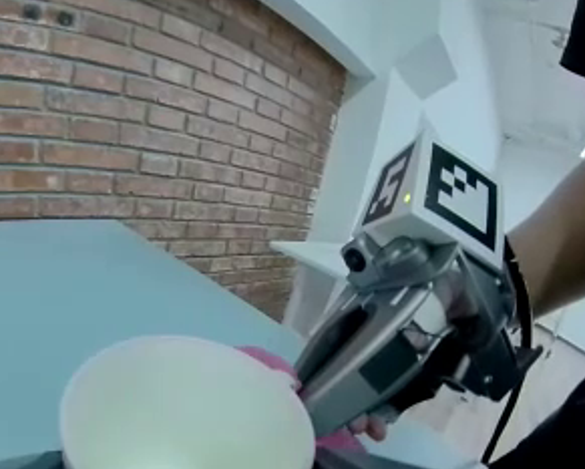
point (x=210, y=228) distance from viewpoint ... 91.8 centimetres
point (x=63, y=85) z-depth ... 49.1 centimetres
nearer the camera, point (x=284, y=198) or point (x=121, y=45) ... Point (x=121, y=45)
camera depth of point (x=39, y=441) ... 10.5 centimetres
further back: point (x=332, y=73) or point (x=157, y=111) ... Point (x=332, y=73)
